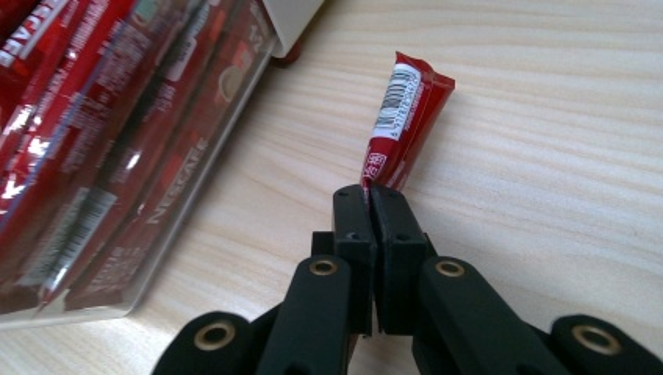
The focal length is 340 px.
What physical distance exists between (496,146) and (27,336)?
0.699ft

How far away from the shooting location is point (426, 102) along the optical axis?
10.6 centimetres

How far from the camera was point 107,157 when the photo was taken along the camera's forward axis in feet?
0.348

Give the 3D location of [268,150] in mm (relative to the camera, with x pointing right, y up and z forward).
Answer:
(-29, 17, 157)

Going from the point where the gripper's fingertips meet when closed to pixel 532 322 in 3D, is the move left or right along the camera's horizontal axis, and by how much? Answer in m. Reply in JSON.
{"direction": "right", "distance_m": 0.056}

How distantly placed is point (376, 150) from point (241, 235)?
0.072 m

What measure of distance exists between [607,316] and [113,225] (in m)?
0.162

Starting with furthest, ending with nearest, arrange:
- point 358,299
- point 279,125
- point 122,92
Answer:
1. point 279,125
2. point 122,92
3. point 358,299

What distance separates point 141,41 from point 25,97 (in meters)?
0.041

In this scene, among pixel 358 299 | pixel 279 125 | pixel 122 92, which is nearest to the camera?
pixel 358 299

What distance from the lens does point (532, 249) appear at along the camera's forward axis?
0.116 m

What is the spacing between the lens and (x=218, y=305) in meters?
0.133

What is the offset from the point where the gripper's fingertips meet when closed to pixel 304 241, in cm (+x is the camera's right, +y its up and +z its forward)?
(-1.9, -1.5, 2.3)

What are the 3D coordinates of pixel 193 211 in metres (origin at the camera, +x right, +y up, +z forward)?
(-0.062, -0.011, 0.154)

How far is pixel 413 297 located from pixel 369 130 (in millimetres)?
90

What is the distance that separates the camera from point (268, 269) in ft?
0.441

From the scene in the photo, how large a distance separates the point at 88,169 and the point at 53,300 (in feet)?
0.150

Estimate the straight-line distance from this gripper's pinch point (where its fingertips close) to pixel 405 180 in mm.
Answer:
30

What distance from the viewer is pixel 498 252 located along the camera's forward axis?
118mm

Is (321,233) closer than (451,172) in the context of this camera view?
Yes

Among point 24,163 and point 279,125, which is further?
point 279,125

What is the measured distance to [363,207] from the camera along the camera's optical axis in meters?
0.090

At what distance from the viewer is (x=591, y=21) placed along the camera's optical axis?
0.147m

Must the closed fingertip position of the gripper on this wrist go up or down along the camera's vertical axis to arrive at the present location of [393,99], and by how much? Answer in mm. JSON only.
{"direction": "up", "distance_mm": 34}

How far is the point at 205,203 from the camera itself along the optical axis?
0.153 m

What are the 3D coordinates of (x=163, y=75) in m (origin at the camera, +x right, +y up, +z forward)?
(-0.055, 0.037, 0.112)

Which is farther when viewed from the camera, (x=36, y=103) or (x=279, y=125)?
(x=279, y=125)
